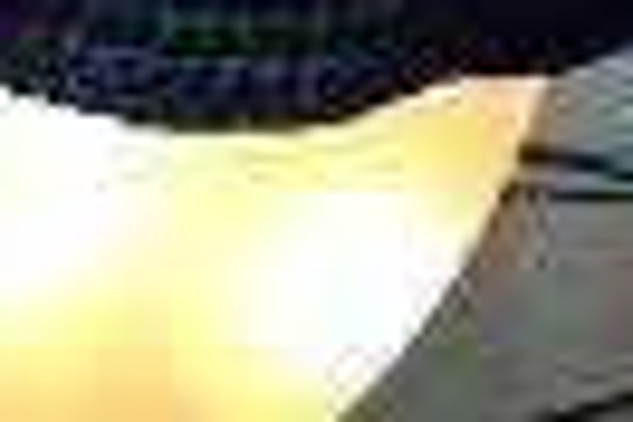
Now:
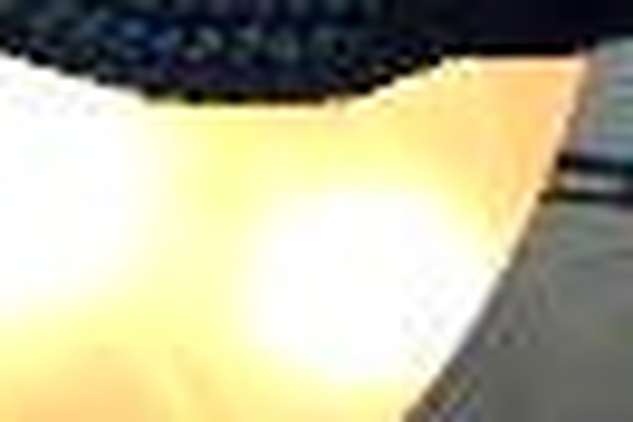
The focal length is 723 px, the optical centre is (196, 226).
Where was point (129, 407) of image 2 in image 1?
[152, 341]
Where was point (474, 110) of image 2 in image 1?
[443, 97]
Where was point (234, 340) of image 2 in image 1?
[239, 286]
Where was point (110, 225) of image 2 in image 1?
[137, 186]
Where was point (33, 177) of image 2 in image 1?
[74, 145]
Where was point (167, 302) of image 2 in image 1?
[184, 252]
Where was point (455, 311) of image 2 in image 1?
[427, 269]
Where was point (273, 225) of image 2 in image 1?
[271, 190]
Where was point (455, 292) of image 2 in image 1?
[427, 253]
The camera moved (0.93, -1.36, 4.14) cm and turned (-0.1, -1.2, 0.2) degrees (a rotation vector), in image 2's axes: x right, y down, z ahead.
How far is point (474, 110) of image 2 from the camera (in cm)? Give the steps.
Match in image 1: (443, 97)
Lens distortion: too large to triangulate
Depth by eye: about 25.8 cm
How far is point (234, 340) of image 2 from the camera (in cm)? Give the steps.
Match in image 1: (239, 286)
Lens distortion: small
With the camera's turn undone = (239, 286) rotated by (0.1, 1.2, -0.2) degrees = (254, 285)
Parallax in y = 285 - 340 = -55 px
Pixels from centre = 285 - 226 = 59 px
Depth = (focal length * move down - pixels from centre * move ahead) / parallax = (723 * (-1.36) - 59 * 4.14) / (-55) = (-983.28 - 244.26) / (-55) = -1227.54 / (-55) = 22.3 cm
